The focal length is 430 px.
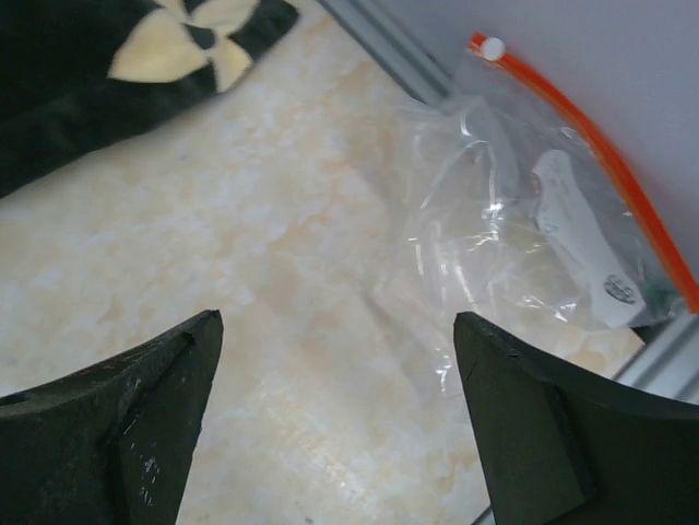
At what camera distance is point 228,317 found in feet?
1.069

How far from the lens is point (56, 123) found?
273 mm

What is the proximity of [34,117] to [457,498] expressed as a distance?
0.390m

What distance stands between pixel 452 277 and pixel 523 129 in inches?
5.00

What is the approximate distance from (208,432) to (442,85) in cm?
32.6

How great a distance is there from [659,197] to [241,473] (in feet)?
1.184

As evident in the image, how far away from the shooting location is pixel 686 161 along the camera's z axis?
0.871ft

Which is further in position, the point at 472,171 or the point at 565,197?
the point at 472,171

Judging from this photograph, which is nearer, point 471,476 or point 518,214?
point 471,476

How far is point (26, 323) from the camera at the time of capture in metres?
0.319

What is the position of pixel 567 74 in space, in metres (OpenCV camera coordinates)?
(0.147, -0.129, 0.286)

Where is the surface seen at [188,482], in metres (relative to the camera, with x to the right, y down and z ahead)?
(-0.118, 0.159, 0.311)

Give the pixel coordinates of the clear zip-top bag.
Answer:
(512,253)

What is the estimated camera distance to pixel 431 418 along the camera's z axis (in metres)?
0.324

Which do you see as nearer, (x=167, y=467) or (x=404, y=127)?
(x=167, y=467)

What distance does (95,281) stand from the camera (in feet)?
1.064

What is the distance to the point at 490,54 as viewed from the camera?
317mm

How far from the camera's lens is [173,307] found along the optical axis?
0.325 meters
